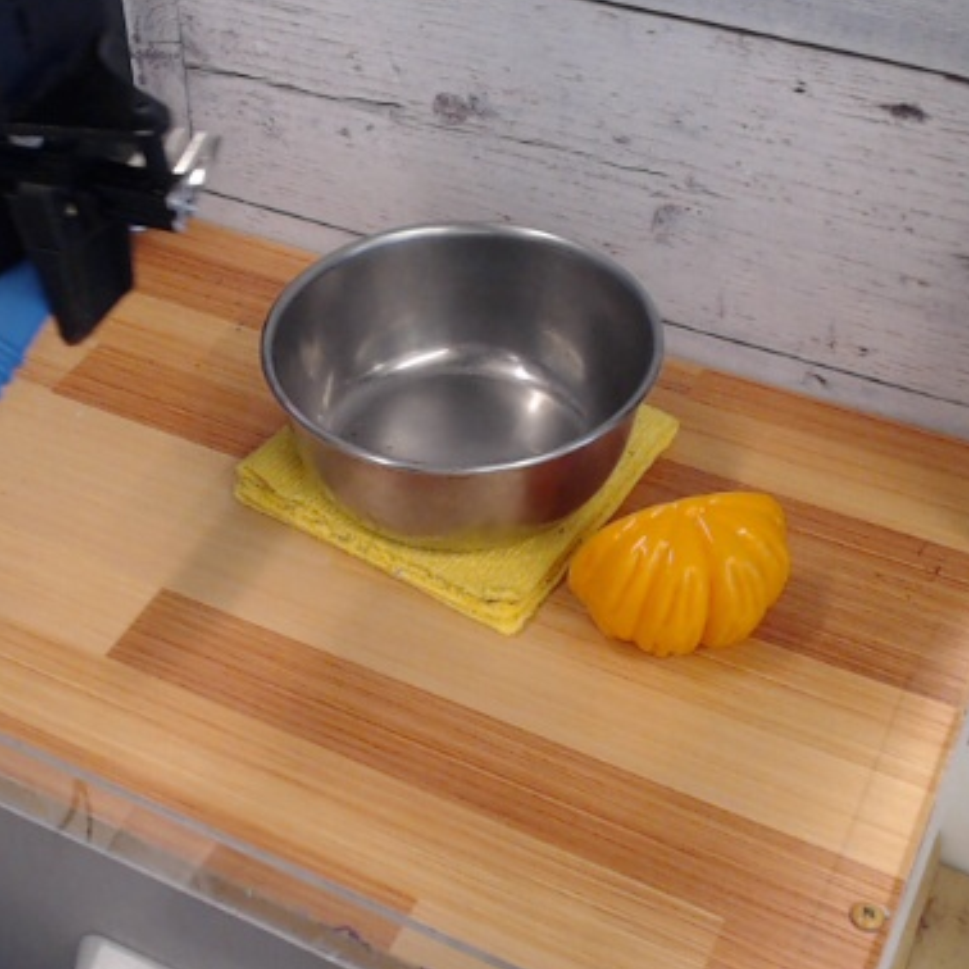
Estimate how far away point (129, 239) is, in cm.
40.4
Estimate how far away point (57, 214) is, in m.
0.372
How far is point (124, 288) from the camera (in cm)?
41.7
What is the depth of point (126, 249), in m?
0.407
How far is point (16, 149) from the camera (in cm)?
38.9
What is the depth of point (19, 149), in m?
0.389
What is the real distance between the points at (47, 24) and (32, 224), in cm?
4.7
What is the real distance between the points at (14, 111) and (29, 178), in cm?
2.1
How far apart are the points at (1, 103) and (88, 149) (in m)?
0.023
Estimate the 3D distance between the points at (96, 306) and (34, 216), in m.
0.031
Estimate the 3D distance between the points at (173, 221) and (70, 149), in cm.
3.0
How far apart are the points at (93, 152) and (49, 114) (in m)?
0.016
